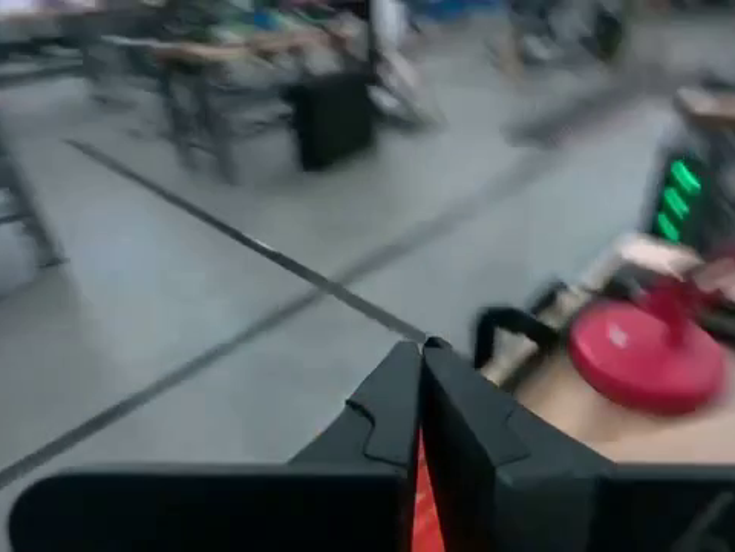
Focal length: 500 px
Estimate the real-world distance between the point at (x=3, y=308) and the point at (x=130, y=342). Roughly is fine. I'd say 75 cm.
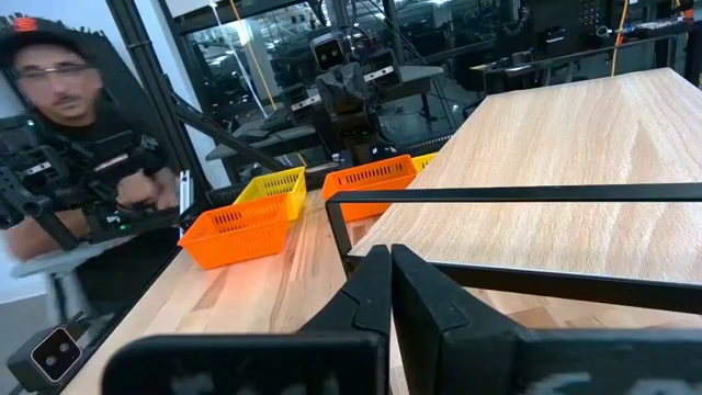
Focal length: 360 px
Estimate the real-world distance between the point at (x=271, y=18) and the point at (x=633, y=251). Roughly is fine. I'd say 407 cm.
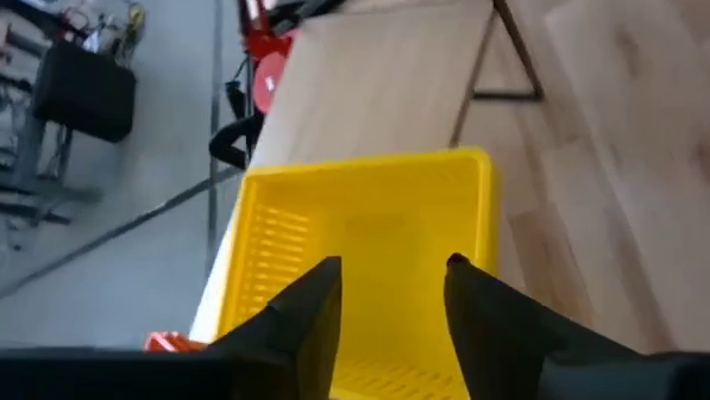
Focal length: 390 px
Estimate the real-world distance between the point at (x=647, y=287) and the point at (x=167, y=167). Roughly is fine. I'd say 264 cm.
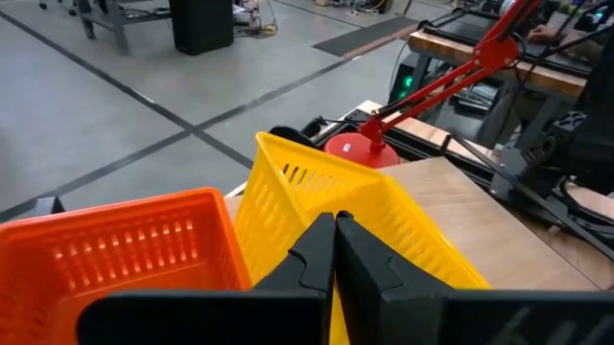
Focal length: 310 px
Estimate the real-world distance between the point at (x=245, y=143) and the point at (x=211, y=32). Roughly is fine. I'd say 157 cm.
